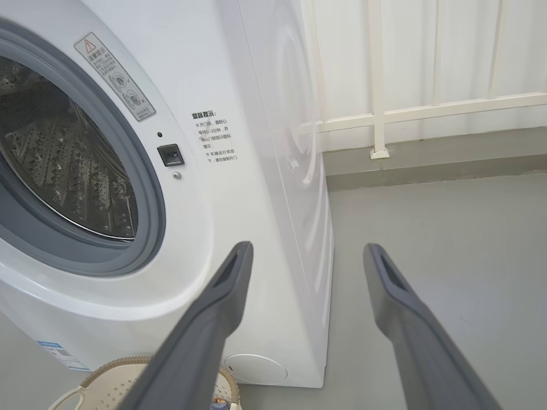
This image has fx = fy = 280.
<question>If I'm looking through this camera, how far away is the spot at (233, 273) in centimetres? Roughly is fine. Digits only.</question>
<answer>9</answer>
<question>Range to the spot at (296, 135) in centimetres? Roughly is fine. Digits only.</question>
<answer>39</answer>
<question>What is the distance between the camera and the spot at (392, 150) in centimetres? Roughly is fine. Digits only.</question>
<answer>108</answer>
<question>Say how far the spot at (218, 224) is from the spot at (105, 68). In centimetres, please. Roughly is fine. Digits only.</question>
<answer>17</answer>
